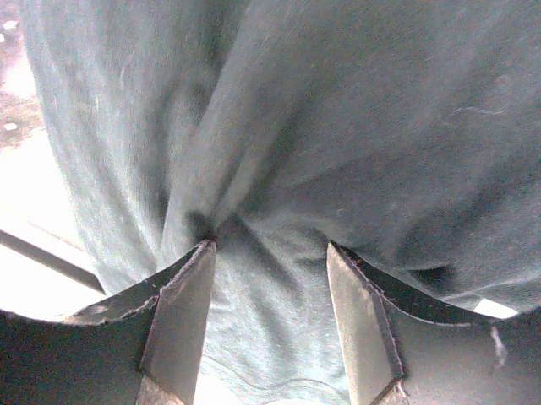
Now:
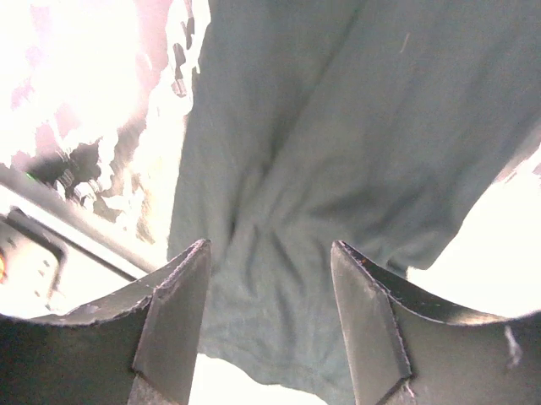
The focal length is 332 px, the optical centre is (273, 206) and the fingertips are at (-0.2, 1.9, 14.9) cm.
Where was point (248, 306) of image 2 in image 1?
[219, 315]
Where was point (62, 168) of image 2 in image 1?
out of view
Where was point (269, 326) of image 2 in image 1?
[252, 340]
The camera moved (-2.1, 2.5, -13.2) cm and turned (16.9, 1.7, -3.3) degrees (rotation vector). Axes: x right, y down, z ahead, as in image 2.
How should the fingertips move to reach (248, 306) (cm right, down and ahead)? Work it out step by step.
Same point in image 1: (219, 315)
Lens distortion: small
With the camera's turn undone = (219, 315) rotated by (-16.9, -1.7, 3.3) degrees = (189, 436)
Parallax in y = 436 - 306 = 130 px
Pixels from centre = 436 - 206 = 230 px
Depth = (focal length * move down - pixels from centre * move ahead) / parallax = (332 * 2.5 - 230 * (-13.2)) / 130 = (830 - (-3036)) / 130 = 3866 / 130 = 29.7 cm
Right of the camera = (x - centre x) * depth / focal length = (248 - 273) * 29.7 / 332 = -2.2 cm
Down from the camera = (y - centre y) * depth / focal length = (306 - 206) * 29.7 / 332 = 8.9 cm
From the fingertips = (right, down, depth) - fingertips = (-2.2, 8.9, 29.7) - (-0.2, 1.9, 14.9) = (-2.0, 7.0, 14.8) cm
Between the fingers? no
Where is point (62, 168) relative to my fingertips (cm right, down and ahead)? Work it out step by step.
Same point in image 1: out of view, so can't triangulate
Depth: about 29.6 cm
Right of the camera: about -19.0 cm
Down from the camera: about -3.4 cm
From the fingertips = (right, down, depth) - fingertips = (-19.0, -3.4, 29.6) - (-0.2, 1.9, 14.9) = (-18.8, -5.3, 14.7) cm
Between the fingers? no
